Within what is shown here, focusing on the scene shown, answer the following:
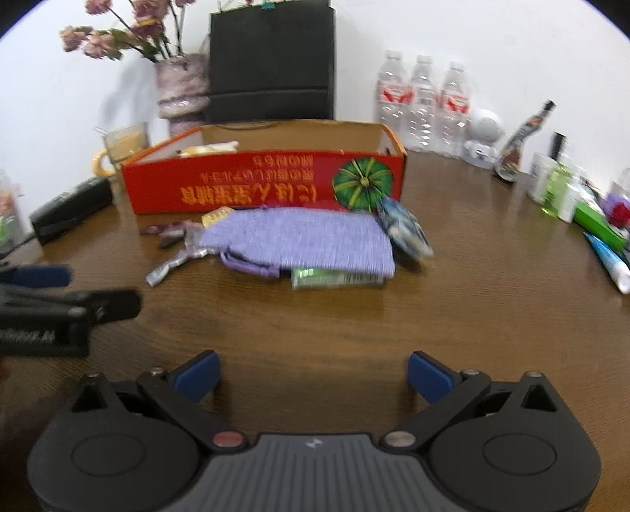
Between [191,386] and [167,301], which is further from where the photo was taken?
[167,301]

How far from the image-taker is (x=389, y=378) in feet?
0.498

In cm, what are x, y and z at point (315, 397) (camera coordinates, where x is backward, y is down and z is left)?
(-14.3, 5.8, 0.0)

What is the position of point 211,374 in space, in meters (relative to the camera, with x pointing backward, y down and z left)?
(-0.119, 0.040, 0.046)

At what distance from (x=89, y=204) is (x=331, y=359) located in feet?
1.364

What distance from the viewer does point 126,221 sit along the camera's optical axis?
30.6 cm

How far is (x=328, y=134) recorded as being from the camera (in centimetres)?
43.7

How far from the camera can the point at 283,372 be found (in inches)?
6.10

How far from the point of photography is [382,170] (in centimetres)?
25.6

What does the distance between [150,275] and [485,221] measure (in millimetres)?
362

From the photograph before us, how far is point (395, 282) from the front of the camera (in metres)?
0.215

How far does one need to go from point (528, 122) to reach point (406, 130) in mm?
267

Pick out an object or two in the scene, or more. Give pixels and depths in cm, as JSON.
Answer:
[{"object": "table", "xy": [453, 315], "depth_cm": 18.8}]

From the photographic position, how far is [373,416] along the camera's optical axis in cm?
13.4

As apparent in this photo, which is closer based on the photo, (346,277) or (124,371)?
(124,371)

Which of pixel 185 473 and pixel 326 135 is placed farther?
pixel 326 135

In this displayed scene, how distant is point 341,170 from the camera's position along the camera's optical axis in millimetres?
261

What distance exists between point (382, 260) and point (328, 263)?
3.7 centimetres
